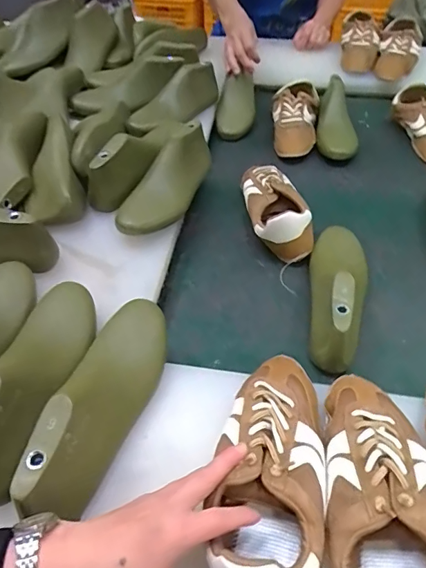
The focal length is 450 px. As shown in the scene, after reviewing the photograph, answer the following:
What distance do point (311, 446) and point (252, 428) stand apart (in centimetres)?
6.4

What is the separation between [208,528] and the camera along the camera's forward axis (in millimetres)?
344

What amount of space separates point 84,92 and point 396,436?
0.88 metres

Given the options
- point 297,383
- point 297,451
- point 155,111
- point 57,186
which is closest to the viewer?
point 297,451

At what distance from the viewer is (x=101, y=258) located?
2.143 feet

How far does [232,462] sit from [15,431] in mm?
198

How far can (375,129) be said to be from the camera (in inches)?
39.75

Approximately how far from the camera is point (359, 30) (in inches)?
44.51

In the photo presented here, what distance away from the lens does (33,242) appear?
1.964ft

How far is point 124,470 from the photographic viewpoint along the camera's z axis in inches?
18.34

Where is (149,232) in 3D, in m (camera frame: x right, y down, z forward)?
(-0.096, -0.078, 0.670)

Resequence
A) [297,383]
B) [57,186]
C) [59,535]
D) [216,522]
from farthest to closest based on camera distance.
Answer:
[57,186]
[297,383]
[216,522]
[59,535]

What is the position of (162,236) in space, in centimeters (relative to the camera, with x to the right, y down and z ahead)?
(-7.6, -7.1, 66.6)

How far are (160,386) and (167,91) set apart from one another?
2.106ft

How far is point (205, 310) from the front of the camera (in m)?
0.65

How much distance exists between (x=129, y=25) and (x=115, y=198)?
2.214 ft

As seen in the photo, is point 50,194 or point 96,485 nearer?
point 96,485

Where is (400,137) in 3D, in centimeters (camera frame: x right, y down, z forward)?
(41.1, -32.1, 97.9)

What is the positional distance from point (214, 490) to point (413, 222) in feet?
1.93

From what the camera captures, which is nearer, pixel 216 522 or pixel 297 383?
pixel 216 522

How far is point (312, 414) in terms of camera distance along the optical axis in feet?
1.50

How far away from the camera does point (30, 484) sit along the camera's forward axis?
0.36m

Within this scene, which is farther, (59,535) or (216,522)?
(216,522)
